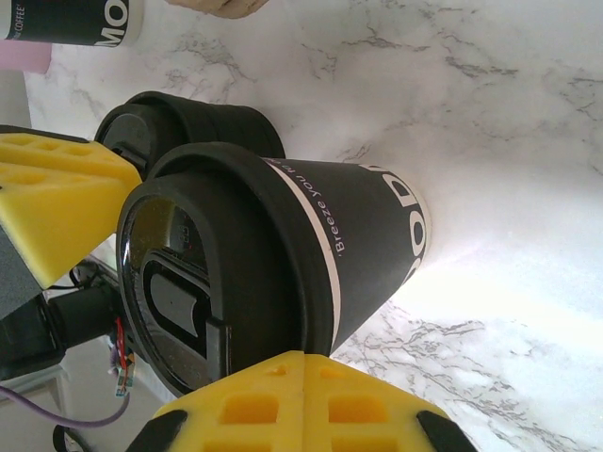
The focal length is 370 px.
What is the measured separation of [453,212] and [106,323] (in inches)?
16.60

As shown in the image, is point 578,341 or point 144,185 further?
point 578,341

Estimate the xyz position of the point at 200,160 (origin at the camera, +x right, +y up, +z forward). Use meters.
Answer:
(-0.029, 0.019, 0.105)

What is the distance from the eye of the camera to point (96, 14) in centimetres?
28.2

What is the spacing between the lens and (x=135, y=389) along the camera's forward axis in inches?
19.02

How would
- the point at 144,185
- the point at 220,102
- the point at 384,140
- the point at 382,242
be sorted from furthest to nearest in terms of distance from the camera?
the point at 220,102 → the point at 384,140 → the point at 382,242 → the point at 144,185

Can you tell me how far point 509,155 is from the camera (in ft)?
0.499

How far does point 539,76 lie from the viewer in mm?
140

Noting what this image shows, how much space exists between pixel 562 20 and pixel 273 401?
0.160 metres

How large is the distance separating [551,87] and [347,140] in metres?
0.094

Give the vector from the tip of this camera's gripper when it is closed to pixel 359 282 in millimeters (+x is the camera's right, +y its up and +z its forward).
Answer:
(17, 20, 17)

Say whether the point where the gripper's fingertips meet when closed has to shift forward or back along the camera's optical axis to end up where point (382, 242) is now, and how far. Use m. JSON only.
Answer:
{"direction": "forward", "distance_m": 0.034}

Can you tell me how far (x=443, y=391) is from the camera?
192 millimetres

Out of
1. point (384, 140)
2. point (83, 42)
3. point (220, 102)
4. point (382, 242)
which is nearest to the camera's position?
point (382, 242)

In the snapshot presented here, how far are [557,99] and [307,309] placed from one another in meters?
0.126

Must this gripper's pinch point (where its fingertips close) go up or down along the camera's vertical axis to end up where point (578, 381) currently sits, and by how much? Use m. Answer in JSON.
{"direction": "down", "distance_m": 0.027}

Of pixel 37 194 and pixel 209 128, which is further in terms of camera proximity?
pixel 209 128

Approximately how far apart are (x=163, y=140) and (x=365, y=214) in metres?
0.111

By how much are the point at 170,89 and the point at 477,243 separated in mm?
261

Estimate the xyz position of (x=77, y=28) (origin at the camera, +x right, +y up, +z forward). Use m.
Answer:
(-0.171, 0.153, 0.281)

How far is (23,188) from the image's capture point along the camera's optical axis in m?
0.115

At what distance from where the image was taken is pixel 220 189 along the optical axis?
0.096 meters

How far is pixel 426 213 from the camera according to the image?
0.175m

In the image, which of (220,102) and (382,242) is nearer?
(382,242)

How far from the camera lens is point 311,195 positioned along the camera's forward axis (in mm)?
104

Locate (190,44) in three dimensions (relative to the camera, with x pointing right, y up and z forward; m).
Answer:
(-0.082, 0.137, 0.274)

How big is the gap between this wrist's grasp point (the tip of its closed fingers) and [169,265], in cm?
5.0
